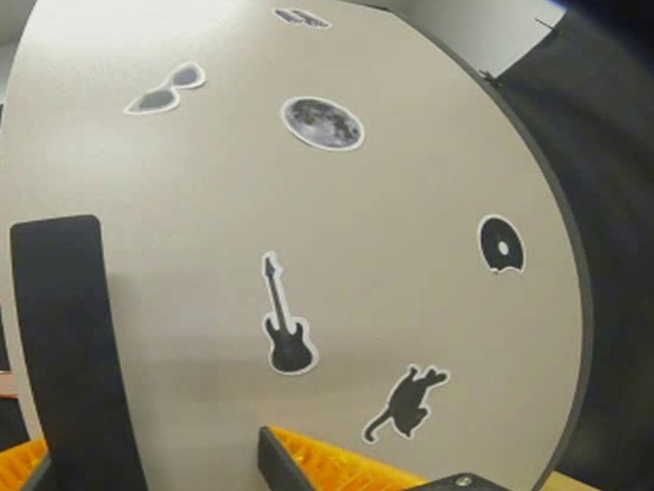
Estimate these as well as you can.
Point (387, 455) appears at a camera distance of 167 millimetres.
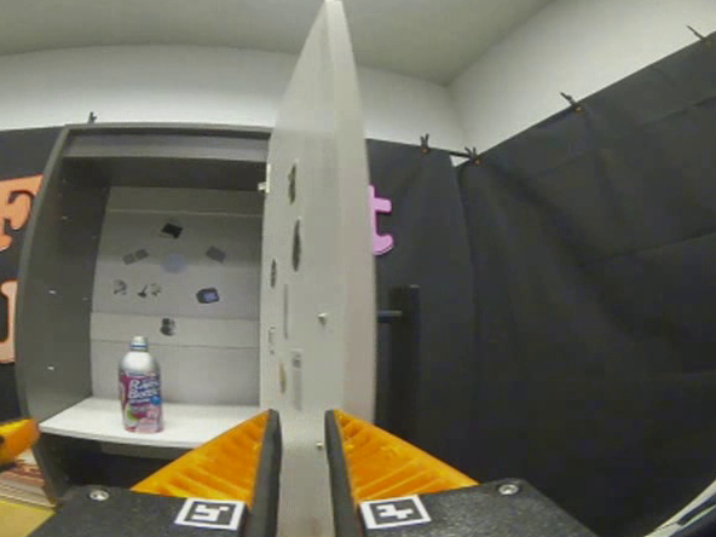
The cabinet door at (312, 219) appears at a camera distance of 210 millimetres.
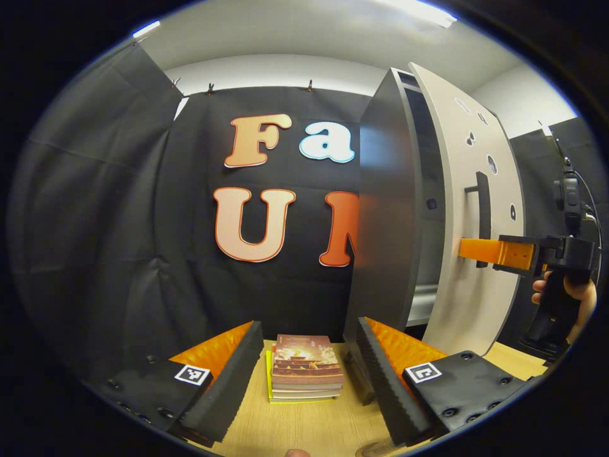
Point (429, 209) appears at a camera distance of 600 millimetres.
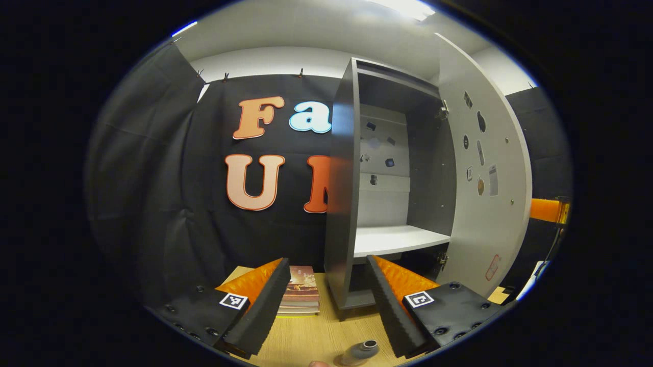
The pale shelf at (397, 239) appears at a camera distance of 432 millimetres.
